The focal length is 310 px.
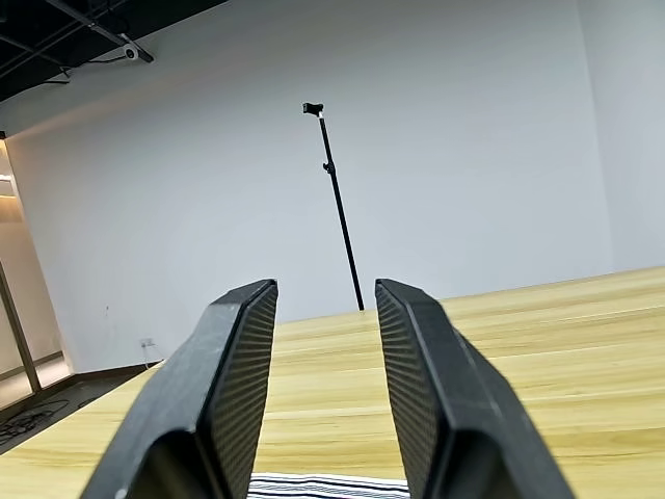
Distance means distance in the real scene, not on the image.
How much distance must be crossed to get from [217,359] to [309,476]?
0.37 meters

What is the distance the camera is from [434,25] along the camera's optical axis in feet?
5.62

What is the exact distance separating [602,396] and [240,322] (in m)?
0.48

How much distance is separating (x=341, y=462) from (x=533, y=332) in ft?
1.39

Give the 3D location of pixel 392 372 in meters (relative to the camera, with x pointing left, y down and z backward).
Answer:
(-0.016, 0.027, -0.082)

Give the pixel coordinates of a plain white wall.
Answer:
(468, 124)

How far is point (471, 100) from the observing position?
5.742 ft

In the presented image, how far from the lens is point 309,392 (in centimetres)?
54.9

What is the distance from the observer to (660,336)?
0.46 m

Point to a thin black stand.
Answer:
[339,209]

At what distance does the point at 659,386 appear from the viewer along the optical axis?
36.6cm

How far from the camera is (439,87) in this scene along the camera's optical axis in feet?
5.79

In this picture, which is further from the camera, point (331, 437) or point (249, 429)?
point (331, 437)

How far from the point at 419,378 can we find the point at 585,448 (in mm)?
375

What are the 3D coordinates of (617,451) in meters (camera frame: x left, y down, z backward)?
(-0.273, 0.177, -0.296)

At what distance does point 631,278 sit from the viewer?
711mm

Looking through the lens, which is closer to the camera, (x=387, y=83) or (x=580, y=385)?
(x=580, y=385)

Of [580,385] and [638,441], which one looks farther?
[580,385]

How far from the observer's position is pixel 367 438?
40.2cm
